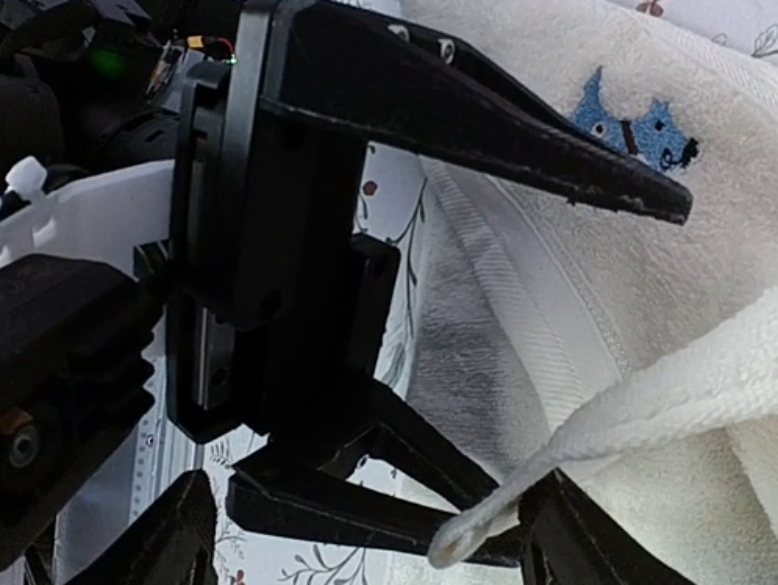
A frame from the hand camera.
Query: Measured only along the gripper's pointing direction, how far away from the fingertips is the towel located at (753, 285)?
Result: 15 millimetres.
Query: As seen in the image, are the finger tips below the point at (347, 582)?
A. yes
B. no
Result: B
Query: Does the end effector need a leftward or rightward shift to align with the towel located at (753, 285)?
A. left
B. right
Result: B
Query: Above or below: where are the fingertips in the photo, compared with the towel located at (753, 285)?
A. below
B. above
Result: A
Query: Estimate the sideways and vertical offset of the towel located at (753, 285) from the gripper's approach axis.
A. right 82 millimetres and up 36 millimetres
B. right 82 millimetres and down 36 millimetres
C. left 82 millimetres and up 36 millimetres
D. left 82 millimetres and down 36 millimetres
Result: A
